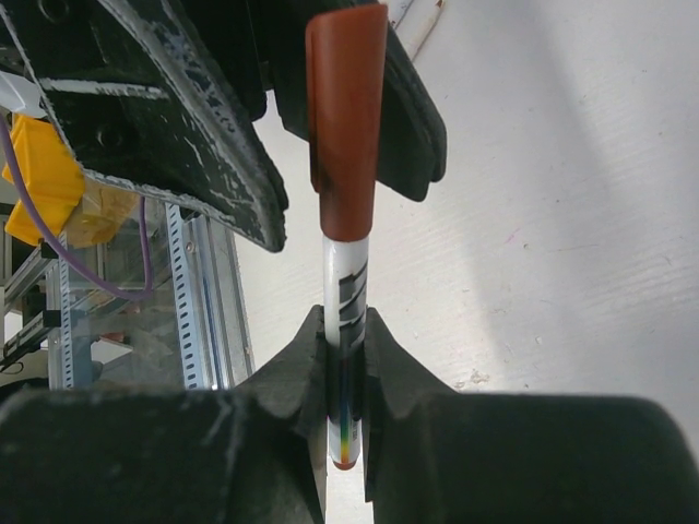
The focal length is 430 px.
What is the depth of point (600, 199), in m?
0.215
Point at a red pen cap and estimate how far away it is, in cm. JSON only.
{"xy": [345, 38], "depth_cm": 6.4}
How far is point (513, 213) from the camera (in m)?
0.243
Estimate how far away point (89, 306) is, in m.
0.679
